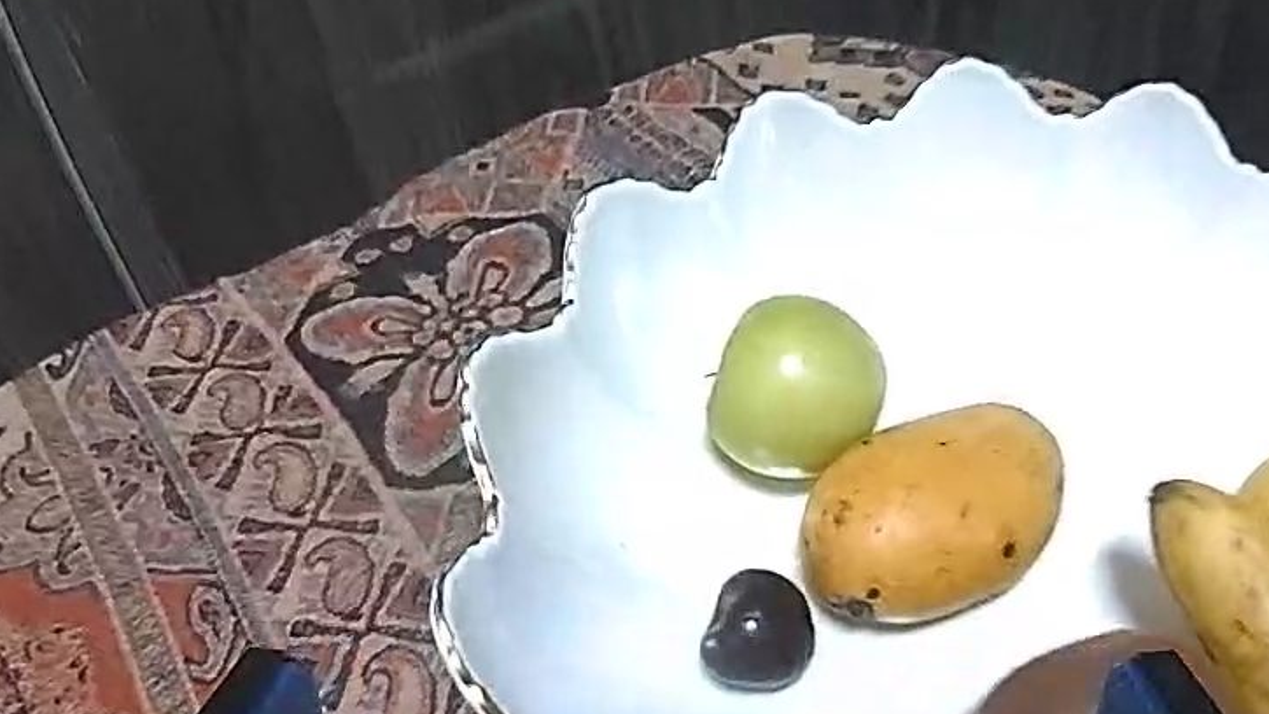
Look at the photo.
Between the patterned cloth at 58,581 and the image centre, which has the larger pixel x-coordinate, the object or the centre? the centre
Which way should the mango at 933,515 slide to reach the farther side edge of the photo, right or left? left
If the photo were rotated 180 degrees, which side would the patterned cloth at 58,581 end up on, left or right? right
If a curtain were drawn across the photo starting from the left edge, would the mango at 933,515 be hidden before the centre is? no
